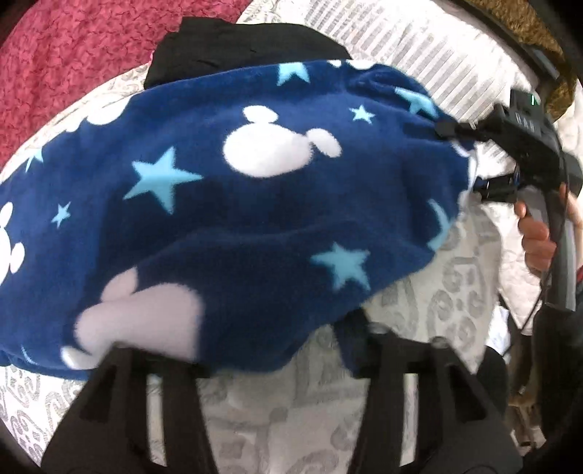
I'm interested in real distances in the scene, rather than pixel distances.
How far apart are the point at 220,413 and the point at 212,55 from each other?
0.317 meters

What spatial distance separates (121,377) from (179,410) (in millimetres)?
26

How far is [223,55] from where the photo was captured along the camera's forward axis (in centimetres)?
18.5

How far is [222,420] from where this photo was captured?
3.41 inches

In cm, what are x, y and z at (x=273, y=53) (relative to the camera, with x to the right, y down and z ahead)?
(-1.3, -21.5, 19.9)

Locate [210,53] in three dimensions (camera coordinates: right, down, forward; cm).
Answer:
(-8.4, -20.8, 18.1)

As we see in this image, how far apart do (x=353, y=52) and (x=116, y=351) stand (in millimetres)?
482

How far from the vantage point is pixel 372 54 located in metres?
0.279

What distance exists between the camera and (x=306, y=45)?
0.220 meters

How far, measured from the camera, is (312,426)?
91 millimetres

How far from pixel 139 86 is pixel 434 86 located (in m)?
0.439

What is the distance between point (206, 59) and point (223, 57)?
0.064ft

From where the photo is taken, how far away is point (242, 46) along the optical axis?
193mm

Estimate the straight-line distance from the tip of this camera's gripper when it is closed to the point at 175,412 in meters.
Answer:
0.095

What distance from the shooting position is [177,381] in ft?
0.177

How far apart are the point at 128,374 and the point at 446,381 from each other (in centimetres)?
10.8

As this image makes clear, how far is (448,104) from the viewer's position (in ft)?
0.804

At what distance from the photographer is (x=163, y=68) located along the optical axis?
17.3cm

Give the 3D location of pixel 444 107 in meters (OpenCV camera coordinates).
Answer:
(0.264, -0.211, 0.250)
